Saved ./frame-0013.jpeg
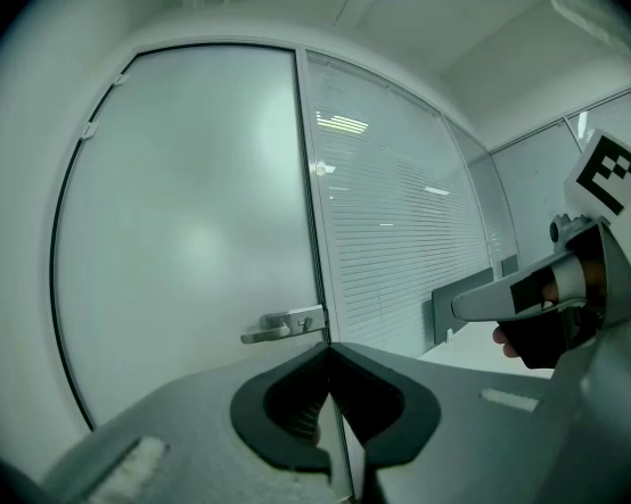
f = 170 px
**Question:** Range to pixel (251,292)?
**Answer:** 41.6 cm

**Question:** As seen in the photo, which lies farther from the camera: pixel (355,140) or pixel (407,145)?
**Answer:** pixel (407,145)

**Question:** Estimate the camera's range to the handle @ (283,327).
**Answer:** 40.6 cm

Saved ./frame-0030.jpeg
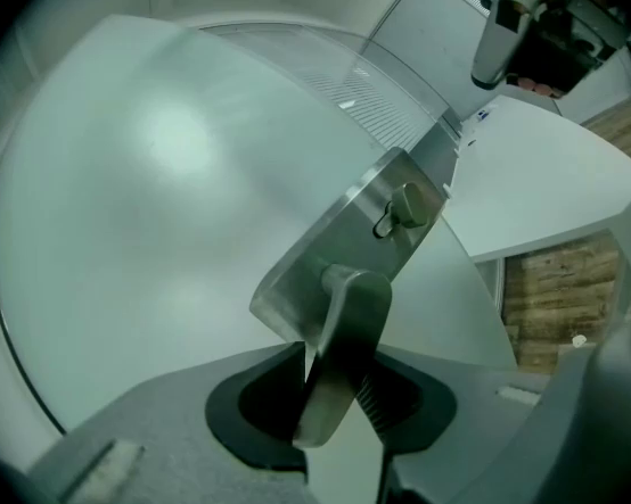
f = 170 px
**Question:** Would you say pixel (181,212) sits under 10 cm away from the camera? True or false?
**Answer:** false

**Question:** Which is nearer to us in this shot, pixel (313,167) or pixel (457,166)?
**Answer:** pixel (313,167)

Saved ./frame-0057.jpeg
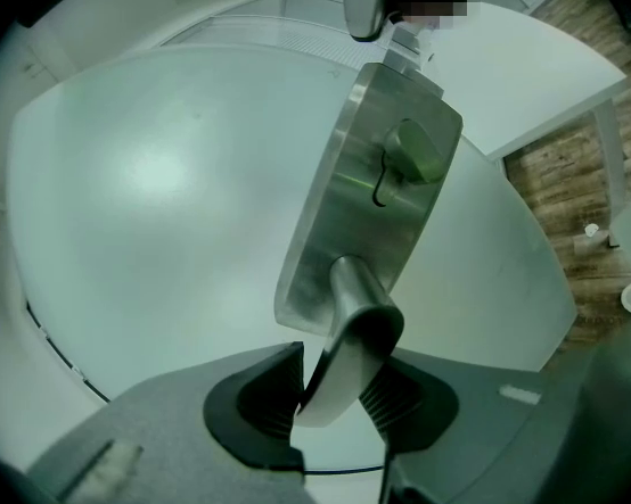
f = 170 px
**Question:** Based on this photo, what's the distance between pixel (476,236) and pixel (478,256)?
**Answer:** 3.8 cm

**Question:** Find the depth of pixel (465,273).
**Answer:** 23.2 cm

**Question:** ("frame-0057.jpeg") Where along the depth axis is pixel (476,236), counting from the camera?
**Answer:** 22.3 cm

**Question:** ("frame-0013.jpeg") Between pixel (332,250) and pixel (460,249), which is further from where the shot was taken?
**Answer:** pixel (460,249)

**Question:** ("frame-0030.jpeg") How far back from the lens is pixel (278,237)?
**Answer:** 35.1 cm

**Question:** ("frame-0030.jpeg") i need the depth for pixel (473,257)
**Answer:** 30.8 cm

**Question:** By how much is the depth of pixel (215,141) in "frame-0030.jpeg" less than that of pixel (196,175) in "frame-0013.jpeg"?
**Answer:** 6.5 cm

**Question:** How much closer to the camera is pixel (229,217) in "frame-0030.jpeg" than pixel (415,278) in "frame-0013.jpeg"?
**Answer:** 29.0 cm

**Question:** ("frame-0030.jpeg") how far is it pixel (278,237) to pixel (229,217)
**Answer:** 10.5 cm

